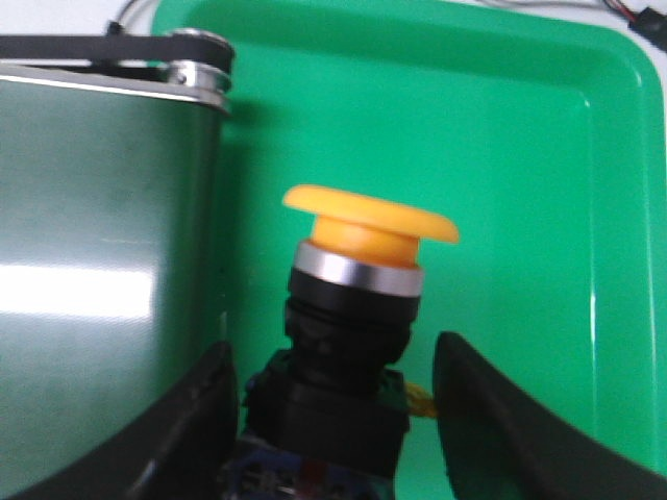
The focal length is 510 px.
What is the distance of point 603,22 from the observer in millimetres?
310

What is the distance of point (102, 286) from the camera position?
0.578 ft

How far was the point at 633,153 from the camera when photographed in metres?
0.274

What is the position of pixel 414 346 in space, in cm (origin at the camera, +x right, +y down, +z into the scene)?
(4.3, 5.5, 26.2)

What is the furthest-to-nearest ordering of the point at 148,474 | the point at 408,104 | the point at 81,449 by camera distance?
1. the point at 408,104
2. the point at 81,449
3. the point at 148,474

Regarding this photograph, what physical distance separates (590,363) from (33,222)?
272 mm

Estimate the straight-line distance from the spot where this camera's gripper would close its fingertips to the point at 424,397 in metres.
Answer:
0.031

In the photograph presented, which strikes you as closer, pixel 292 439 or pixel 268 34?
pixel 292 439

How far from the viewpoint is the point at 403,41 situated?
269mm

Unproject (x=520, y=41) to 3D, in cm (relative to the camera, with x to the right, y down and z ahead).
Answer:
(10.0, -10.3, 27.1)

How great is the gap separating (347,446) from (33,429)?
121mm

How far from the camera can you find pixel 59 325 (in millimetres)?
172

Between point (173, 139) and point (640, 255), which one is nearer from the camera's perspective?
point (173, 139)

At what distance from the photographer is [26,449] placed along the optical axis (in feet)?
0.538

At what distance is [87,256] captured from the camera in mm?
176

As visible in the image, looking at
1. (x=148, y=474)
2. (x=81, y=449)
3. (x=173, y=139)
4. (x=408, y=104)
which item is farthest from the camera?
(x=408, y=104)

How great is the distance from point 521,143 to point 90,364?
0.242 m

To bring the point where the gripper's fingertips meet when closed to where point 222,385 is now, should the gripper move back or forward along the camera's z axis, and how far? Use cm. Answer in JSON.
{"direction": "back", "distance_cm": 2.1}

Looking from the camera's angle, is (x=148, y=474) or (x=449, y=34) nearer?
(x=148, y=474)

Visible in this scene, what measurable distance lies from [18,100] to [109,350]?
3.61 inches

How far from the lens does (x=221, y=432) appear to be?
96 millimetres

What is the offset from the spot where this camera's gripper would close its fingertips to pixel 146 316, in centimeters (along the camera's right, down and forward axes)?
(-6.6, -0.5, 6.1)

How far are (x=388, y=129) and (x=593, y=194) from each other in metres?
0.123

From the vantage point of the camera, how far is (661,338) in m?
0.253

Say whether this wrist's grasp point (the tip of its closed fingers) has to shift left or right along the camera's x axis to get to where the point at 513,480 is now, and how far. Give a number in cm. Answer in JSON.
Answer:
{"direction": "right", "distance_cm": 2.2}

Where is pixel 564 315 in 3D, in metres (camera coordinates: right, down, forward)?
(0.127, 0.042, 0.280)

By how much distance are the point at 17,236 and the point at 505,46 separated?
0.798 feet
